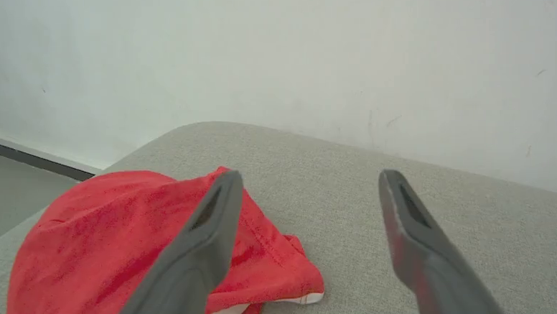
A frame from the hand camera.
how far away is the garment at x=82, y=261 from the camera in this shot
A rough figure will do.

Approximately 0.26 metres.

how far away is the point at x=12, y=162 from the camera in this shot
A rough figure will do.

Approximately 1.20 metres.

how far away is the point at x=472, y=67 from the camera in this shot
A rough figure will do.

Approximately 0.51 metres.

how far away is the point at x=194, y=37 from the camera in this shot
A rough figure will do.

Approximately 0.69 metres.

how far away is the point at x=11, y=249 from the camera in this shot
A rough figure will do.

Approximately 0.30 metres.

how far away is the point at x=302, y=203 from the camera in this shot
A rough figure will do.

Approximately 0.36 metres.

